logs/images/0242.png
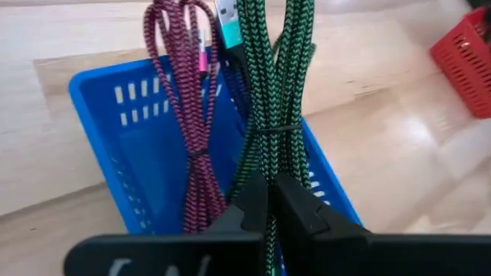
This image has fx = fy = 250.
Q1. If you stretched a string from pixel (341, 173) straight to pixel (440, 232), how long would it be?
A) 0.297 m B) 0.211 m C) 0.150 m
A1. C) 0.150 m

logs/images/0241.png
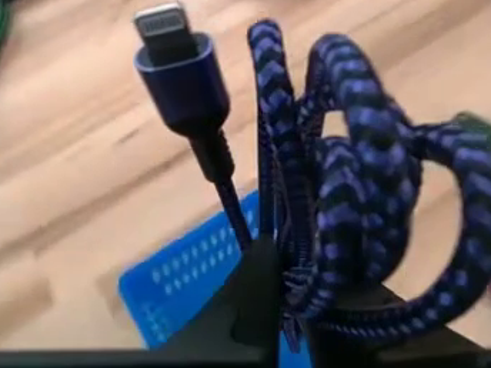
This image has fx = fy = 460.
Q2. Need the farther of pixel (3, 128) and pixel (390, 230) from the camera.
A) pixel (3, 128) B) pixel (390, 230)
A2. A) pixel (3, 128)

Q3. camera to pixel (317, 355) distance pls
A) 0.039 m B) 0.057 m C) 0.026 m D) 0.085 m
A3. D) 0.085 m

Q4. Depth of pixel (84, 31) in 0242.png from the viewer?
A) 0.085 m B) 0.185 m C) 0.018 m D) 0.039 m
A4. B) 0.185 m

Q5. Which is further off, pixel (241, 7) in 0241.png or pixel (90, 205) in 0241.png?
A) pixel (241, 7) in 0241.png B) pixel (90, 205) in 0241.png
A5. A) pixel (241, 7) in 0241.png

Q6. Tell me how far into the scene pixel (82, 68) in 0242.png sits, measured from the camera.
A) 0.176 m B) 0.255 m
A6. A) 0.176 m

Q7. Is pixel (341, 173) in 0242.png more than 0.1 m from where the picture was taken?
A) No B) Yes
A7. B) Yes

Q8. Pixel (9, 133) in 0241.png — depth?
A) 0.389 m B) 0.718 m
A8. A) 0.389 m

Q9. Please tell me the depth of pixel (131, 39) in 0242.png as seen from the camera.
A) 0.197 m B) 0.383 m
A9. A) 0.197 m

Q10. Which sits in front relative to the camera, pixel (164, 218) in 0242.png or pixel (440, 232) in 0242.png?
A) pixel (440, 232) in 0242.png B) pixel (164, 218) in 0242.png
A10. B) pixel (164, 218) in 0242.png

